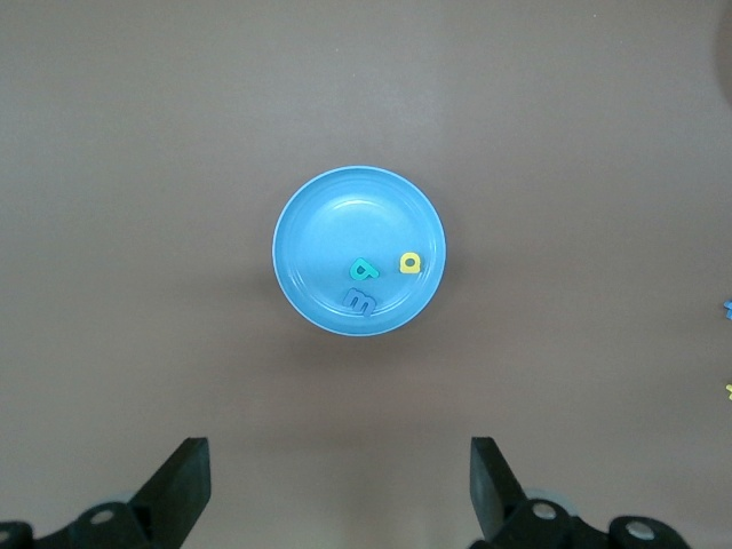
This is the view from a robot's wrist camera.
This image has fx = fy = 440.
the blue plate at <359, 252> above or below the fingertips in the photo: above
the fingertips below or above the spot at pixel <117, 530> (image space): above
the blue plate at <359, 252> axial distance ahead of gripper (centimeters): 37.1
